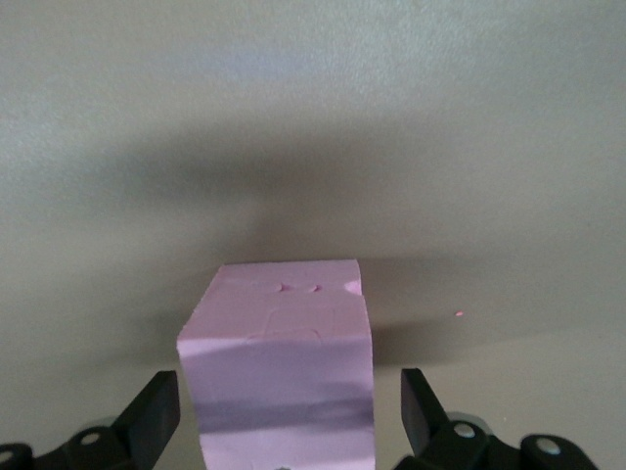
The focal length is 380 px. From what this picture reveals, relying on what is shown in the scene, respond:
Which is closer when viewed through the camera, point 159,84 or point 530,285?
point 159,84

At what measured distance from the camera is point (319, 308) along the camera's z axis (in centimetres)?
12.8

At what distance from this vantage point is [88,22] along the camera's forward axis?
139mm

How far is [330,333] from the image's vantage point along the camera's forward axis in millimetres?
113

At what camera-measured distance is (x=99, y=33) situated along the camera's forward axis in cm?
14.1

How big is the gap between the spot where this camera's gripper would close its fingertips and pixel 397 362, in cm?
5.8

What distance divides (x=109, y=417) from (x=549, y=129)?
10.07 inches

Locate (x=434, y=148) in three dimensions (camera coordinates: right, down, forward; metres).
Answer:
(0.048, -0.036, 0.152)

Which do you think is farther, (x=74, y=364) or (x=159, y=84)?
(x=74, y=364)

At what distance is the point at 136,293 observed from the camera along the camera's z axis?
0.586ft

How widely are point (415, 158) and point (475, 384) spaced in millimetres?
121

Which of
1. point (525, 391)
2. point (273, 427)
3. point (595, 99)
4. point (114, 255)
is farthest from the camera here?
point (525, 391)

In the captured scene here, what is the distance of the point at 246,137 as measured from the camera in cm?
15.3

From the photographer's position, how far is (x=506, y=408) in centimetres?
19.7

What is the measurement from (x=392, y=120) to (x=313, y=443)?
0.12 m

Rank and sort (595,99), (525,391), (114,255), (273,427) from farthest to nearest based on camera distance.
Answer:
1. (525,391)
2. (114,255)
3. (595,99)
4. (273,427)

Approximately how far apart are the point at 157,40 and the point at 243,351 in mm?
118

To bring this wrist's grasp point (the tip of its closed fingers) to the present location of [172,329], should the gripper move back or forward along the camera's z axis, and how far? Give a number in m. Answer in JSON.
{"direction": "forward", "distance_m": 0.021}

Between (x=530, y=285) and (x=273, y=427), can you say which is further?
(x=530, y=285)

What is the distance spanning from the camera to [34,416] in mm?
206

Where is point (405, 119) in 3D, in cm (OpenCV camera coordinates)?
(3.6, -4.6, 14.9)

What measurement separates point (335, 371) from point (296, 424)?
2.5 cm

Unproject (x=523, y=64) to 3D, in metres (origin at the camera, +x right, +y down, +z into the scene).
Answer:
(0.078, -0.065, 0.141)

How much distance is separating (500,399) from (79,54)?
0.25 meters

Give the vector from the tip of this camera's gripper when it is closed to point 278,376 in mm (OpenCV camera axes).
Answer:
(-1, -16, -47)

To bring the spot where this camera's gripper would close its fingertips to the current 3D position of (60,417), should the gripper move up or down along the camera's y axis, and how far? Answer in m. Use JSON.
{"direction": "down", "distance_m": 0.040}

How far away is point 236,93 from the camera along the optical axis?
0.15 meters
